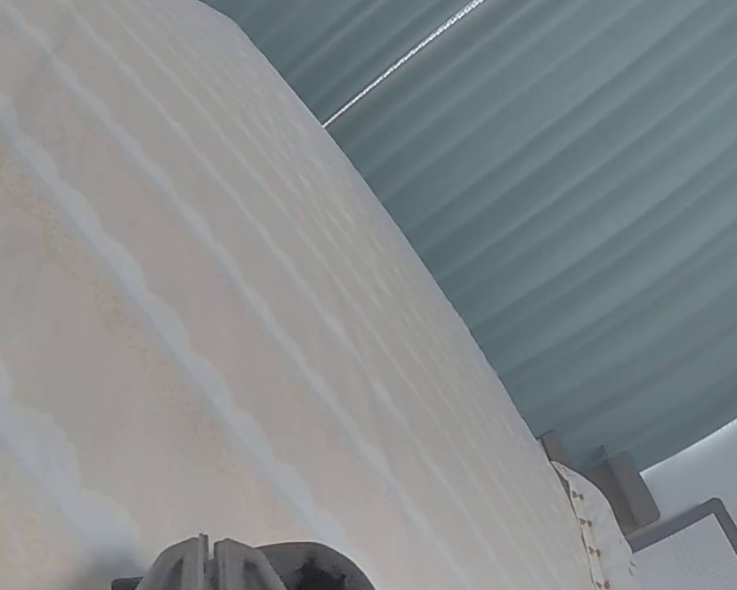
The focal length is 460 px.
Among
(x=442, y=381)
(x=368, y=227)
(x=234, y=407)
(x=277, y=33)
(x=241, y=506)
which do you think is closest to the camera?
(x=241, y=506)

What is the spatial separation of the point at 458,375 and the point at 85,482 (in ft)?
2.030

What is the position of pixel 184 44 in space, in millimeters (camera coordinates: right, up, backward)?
(-189, 287, -453)

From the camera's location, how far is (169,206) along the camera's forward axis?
214mm

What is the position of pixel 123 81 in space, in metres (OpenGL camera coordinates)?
(-0.150, 0.143, -0.254)

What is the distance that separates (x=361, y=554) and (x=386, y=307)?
1.070 ft

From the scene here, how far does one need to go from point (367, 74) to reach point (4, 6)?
1.240 metres

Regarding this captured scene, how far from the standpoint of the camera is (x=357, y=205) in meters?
0.742

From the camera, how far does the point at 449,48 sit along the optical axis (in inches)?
50.26

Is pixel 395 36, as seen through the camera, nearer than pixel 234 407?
No

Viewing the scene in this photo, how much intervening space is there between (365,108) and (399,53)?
18.5 cm

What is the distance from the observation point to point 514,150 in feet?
4.488

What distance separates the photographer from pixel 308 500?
0.182 meters

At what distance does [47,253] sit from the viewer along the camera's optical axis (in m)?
0.124

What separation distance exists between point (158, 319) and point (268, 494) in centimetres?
7.9

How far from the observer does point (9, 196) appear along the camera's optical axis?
4.73 inches

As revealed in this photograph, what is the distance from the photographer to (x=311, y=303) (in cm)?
31.0

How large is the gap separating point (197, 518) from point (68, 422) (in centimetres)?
5.0

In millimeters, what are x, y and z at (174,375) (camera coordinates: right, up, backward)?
(-67, -28, -150)

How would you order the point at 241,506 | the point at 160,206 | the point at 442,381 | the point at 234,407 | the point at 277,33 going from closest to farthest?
the point at 241,506 → the point at 234,407 → the point at 160,206 → the point at 442,381 → the point at 277,33

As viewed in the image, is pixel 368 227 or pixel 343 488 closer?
pixel 343 488

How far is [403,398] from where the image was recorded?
37.8cm

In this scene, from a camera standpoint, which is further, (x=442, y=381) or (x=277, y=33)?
(x=277, y=33)
